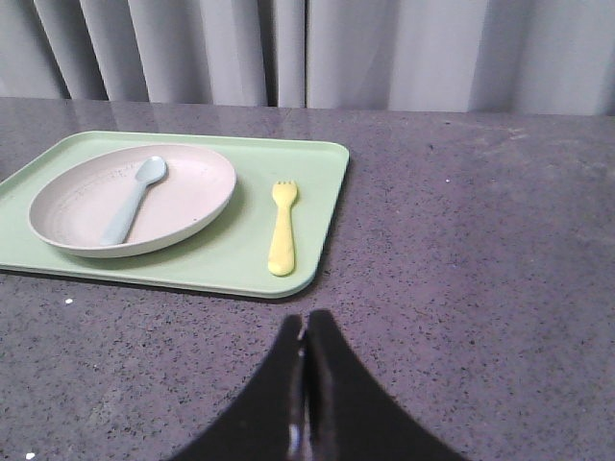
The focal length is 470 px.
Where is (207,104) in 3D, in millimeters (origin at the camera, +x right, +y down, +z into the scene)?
(-151, -179, 735)

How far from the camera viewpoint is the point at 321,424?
76mm

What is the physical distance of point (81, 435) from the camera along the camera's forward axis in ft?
0.956

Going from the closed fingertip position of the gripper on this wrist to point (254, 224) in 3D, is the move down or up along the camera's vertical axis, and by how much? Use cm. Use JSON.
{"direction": "up", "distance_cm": 2.7}

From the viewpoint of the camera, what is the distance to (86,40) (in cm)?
76.2

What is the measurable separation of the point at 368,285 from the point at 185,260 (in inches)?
6.36

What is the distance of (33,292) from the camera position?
1.314 feet

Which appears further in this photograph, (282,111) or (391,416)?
(282,111)

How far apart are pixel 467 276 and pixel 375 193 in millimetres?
145

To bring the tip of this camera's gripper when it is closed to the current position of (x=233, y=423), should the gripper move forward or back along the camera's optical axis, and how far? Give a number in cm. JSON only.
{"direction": "back", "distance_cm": 4.7}

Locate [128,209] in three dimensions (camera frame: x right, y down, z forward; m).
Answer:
(-0.174, -0.010, 0.470)

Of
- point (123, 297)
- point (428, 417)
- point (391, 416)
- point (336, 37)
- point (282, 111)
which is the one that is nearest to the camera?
point (391, 416)

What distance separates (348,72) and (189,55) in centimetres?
25.2

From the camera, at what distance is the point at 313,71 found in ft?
2.205

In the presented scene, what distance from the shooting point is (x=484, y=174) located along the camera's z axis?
51.5 cm

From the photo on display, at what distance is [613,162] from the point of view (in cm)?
52.0

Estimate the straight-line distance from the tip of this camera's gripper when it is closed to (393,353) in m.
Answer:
0.226

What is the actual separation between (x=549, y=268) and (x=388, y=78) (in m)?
0.384

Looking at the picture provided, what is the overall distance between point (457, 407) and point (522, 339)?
0.251 ft

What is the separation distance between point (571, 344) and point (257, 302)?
0.742ft

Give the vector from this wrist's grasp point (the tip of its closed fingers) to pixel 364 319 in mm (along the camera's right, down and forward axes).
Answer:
(42, 43, 238)

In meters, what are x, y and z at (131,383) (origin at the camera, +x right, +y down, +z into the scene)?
(-0.116, 0.110, 0.320)

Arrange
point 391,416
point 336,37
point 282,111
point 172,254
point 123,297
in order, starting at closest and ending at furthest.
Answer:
point 391,416 → point 123,297 → point 172,254 → point 336,37 → point 282,111

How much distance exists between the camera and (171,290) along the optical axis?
1.289ft

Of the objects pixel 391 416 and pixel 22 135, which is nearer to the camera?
pixel 391 416

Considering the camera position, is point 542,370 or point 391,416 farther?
point 542,370

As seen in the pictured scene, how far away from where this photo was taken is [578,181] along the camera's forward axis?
0.492 meters
